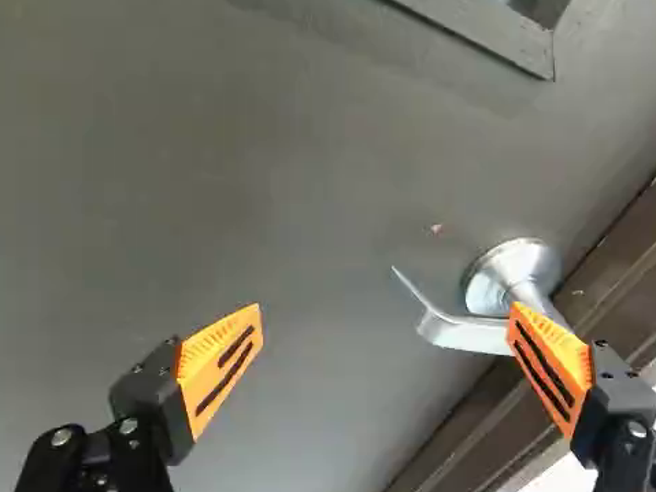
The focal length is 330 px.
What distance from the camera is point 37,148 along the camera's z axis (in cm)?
18.6

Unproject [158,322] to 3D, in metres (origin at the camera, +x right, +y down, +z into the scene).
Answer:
(-0.121, 0.056, 0.262)

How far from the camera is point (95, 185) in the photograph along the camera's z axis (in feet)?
0.650

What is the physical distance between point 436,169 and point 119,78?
0.174m

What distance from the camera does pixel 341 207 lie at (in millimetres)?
216

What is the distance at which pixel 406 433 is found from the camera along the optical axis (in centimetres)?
41.1

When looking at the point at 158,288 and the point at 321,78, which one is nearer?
the point at 321,78

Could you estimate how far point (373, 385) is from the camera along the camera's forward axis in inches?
13.41

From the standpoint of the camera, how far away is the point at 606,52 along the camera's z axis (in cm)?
16.7

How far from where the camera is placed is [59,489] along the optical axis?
0.326 ft

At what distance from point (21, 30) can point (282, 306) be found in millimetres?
202

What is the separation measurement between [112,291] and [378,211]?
18.4cm

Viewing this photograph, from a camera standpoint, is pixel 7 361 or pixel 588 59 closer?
pixel 588 59

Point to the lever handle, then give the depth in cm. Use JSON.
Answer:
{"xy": [466, 333], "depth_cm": 19.7}

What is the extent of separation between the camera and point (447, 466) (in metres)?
0.395

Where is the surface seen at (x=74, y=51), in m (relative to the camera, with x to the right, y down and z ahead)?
(-0.113, -0.088, 0.162)

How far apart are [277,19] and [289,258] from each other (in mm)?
140

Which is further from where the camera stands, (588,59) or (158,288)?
(158,288)
